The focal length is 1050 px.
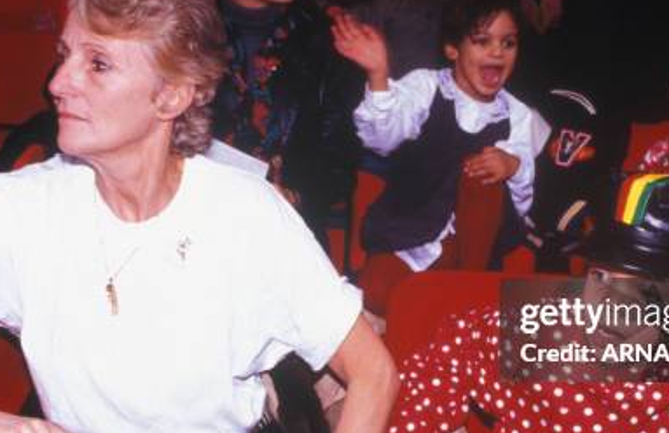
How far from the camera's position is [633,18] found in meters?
2.39

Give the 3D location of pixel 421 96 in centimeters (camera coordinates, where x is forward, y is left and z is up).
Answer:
(234, -19, 27)

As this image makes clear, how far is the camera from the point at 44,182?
4.98ft

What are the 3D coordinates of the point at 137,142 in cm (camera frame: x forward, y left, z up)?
(147, 27, 10)

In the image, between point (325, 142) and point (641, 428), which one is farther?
point (325, 142)

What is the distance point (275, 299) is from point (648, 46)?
1.32 metres

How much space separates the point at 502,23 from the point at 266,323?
113cm

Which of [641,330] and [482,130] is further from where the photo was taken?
[482,130]

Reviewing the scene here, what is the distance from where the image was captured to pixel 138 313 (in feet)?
4.76

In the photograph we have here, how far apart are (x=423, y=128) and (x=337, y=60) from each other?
0.26m

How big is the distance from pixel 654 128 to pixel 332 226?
780mm

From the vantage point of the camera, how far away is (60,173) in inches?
60.5

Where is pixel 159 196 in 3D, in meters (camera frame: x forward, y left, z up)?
(1.51, 0.25, 0.03)

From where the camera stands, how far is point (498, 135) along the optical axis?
2.37 metres

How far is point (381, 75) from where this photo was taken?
2271 millimetres

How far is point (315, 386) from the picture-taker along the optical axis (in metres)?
1.68

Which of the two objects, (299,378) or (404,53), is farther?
(404,53)

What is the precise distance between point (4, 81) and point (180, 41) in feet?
8.73

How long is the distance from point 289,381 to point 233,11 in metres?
1.13

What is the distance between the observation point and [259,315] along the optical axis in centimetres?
149

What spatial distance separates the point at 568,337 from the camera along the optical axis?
1.50 m
